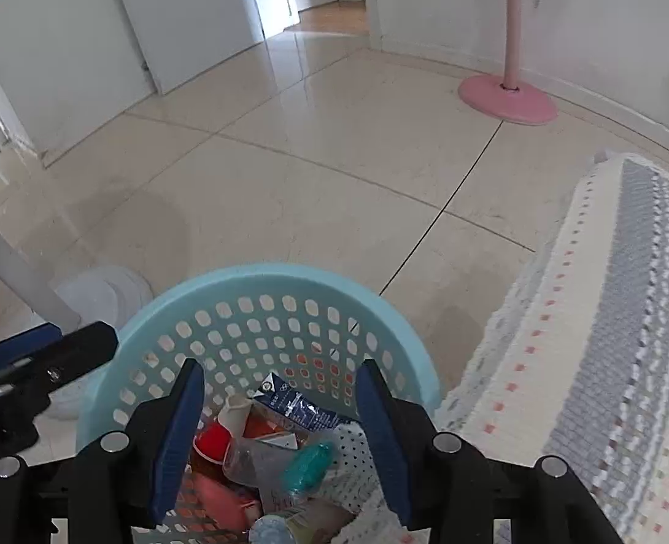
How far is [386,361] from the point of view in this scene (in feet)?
0.94

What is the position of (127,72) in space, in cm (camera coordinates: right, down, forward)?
(-92.8, -94.7, 139.3)

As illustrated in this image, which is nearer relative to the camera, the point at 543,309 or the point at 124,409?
the point at 543,309

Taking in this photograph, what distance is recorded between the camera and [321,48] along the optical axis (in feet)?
5.48

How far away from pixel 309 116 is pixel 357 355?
1.02 metres

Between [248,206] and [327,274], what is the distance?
0.64 m

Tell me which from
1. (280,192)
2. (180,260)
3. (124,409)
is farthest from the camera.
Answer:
(280,192)

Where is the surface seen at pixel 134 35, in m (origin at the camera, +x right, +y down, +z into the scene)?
(-0.872, -1.103, 1.315)

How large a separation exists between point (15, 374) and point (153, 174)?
1125mm

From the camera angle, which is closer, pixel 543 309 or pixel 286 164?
pixel 543 309

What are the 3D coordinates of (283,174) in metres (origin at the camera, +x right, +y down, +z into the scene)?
(-0.128, -0.256, 0.962)

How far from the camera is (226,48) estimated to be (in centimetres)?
170.9

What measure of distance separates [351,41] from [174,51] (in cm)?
88.9

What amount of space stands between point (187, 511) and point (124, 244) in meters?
0.75

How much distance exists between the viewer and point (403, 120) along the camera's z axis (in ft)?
3.58

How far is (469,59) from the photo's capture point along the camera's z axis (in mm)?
1327

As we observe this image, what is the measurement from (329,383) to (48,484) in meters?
0.36

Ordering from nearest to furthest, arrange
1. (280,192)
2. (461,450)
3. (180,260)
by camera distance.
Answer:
(461,450) < (180,260) < (280,192)

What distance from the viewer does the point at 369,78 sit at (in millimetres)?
1335

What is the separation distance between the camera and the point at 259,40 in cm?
186.5

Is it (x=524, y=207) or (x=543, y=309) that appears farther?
(x=524, y=207)

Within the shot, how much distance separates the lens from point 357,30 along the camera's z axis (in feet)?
6.07

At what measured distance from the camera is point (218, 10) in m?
1.55
